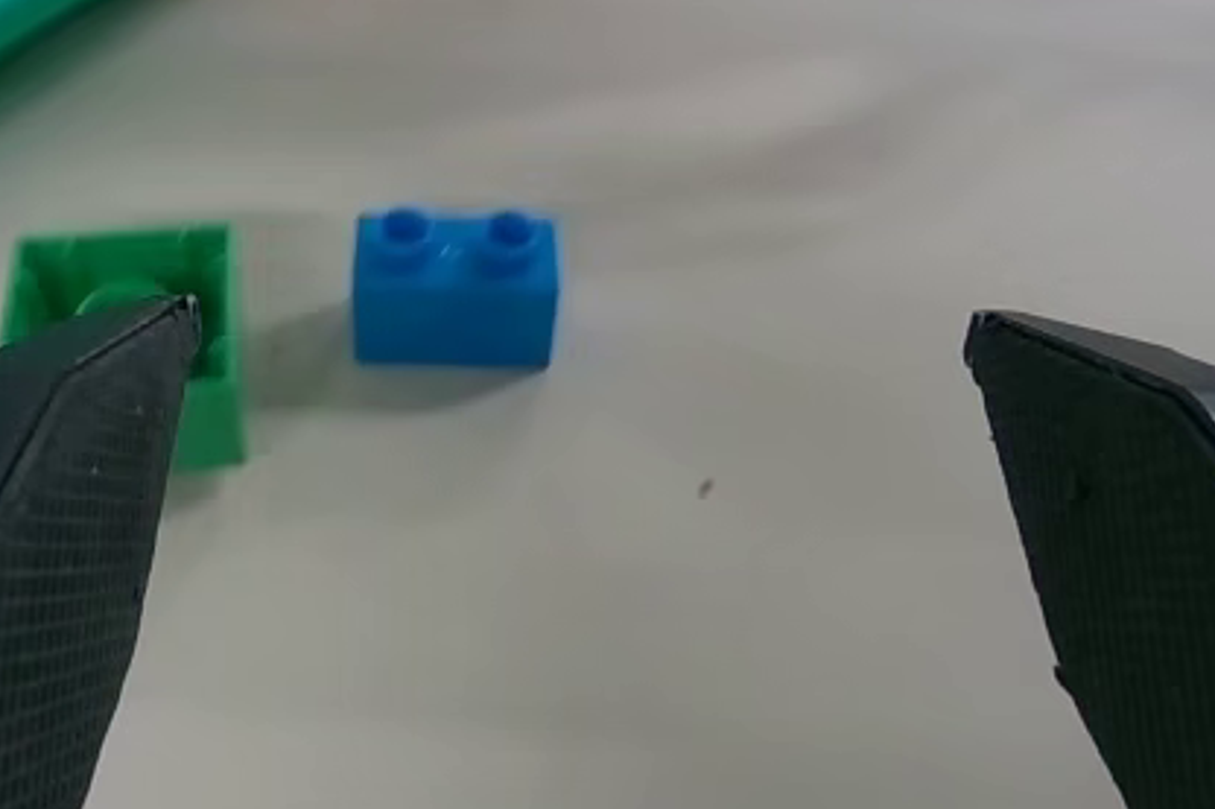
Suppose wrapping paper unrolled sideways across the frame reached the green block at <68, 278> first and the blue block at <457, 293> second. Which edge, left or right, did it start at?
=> left
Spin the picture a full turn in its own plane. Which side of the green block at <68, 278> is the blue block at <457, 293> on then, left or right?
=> right
